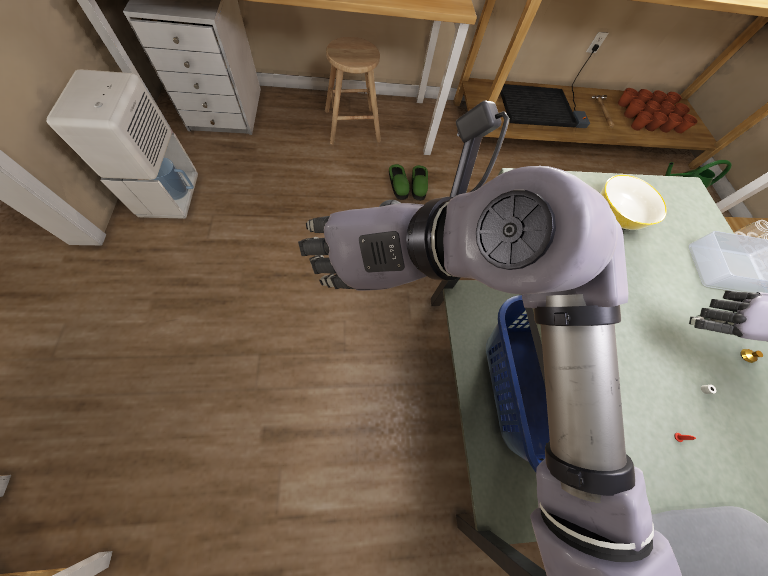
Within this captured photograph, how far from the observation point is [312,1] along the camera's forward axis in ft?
4.09

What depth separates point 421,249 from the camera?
0.22m

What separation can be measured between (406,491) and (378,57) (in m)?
2.11

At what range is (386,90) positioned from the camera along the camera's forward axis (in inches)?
86.27

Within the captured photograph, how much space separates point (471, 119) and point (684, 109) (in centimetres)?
299.8

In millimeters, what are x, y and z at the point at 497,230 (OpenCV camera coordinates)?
(65, -33, 176)

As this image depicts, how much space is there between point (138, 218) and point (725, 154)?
3.74 meters

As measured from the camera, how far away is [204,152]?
71.75 inches

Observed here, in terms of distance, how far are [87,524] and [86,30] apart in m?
2.10

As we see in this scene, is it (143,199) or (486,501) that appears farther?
(143,199)

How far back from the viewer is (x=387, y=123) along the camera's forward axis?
82.62 inches

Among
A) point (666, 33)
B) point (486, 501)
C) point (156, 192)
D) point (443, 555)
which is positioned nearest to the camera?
point (486, 501)

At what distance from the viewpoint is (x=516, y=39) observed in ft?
4.67

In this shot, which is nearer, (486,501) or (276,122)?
(486,501)

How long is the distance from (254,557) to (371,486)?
1.515ft

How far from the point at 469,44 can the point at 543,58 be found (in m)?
0.54

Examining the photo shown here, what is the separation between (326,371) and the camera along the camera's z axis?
1.37 metres

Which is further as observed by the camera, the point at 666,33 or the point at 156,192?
the point at 666,33

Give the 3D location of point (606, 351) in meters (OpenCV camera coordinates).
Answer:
(0.153, 0.044, 0.210)

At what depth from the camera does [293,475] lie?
1195 mm

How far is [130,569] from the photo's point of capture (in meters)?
1.03

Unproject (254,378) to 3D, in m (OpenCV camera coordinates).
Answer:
(-0.565, 0.395, 1.327)

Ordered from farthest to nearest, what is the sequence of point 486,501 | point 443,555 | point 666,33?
point 666,33 → point 443,555 → point 486,501
